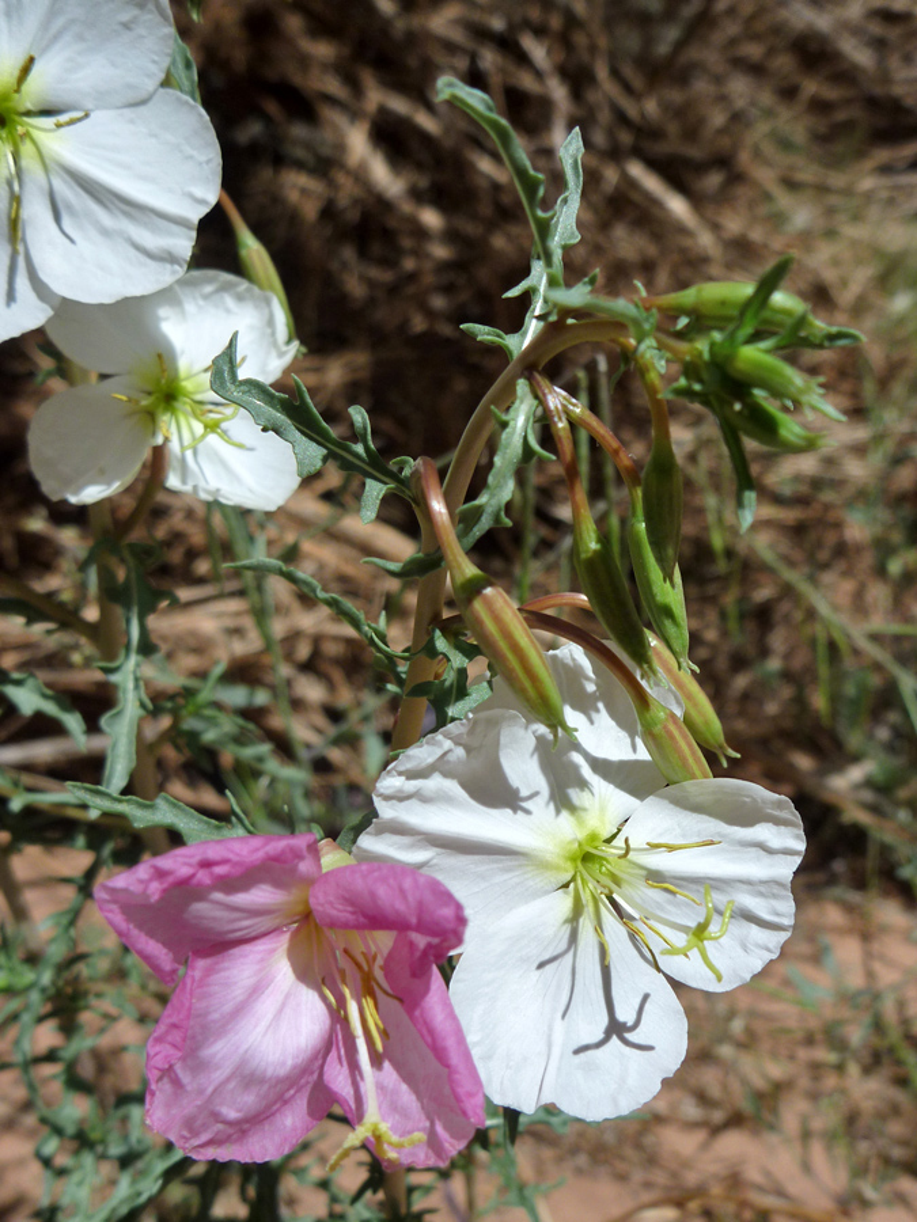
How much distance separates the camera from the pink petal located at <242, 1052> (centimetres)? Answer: I'd estimate 13.7 centimetres.
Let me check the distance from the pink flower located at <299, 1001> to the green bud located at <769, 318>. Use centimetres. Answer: 8.9 centimetres or so.
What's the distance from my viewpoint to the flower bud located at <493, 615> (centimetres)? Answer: Its depth is about 13.5 centimetres.
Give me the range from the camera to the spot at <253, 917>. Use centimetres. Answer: It's 13.6 centimetres away.
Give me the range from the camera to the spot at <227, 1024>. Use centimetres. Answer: It's about 13.6 centimetres away.
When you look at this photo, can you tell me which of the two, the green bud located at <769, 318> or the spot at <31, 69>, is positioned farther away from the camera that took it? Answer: That's the spot at <31, 69>.
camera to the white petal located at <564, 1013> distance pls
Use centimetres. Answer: About 14.4 centimetres.
